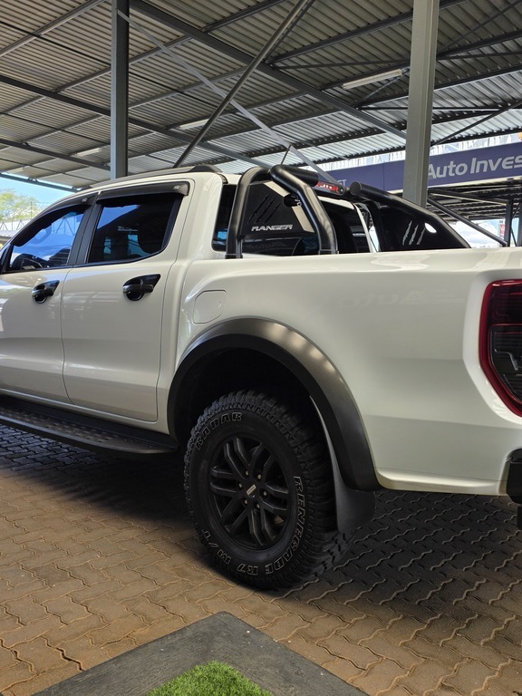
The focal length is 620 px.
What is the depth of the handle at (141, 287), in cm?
287.4
